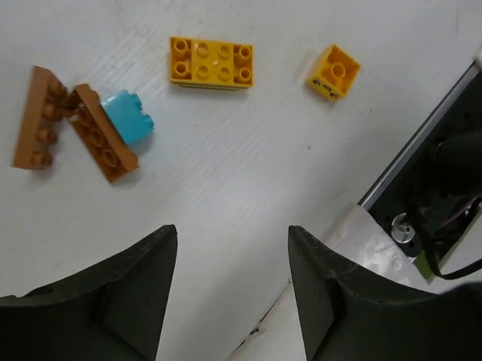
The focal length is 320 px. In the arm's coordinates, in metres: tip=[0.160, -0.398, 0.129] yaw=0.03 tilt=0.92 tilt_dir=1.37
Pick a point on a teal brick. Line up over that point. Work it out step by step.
Teal brick: at (127, 118)
Going straight down, the gripper lands at: (196, 217)
Error right in the picture ~ -0.050 m
Error up in the picture ~ 0.070 m
Picture right, in the arm's axes = (cos(yaw), sin(yaw)) = (cos(0.03), sin(0.03)) = (1.000, 0.030)
Picture up, in the arm's axes = (-sin(yaw), cos(yaw)) = (-0.030, 1.000)
Move = error right * picture right + error up * picture up = -0.050 * (1.000, 0.030) + 0.070 * (-0.030, 1.000) = (-0.052, 0.069) m
Target = tip + move = (0.160, -0.398) + (-0.052, 0.069) = (0.108, -0.329) m
Distance to move = sqrt((-0.052)**2 + 0.069**2) = 0.086 m
Lined up already (within 0.02 m)? 0.086 >= 0.02, so no
